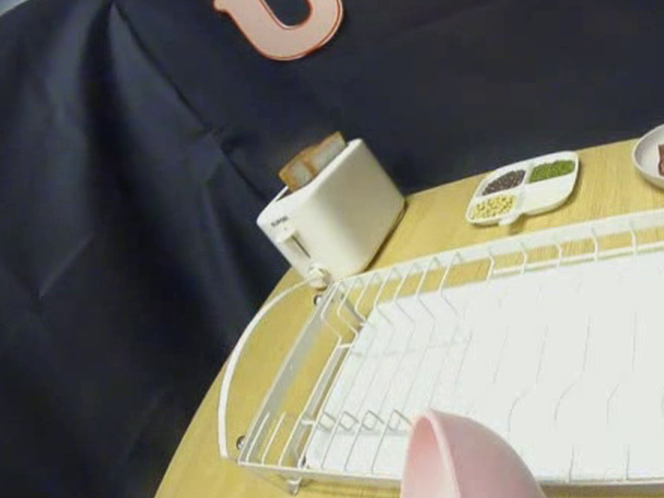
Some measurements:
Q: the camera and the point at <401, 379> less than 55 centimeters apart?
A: Yes
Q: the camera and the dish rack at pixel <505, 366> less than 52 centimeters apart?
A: Yes
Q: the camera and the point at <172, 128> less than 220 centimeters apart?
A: Yes
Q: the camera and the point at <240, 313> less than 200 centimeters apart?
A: Yes
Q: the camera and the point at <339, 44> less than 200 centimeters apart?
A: Yes
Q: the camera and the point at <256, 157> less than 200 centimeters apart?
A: Yes
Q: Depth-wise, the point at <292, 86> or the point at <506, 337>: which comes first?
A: point at <506, 337>
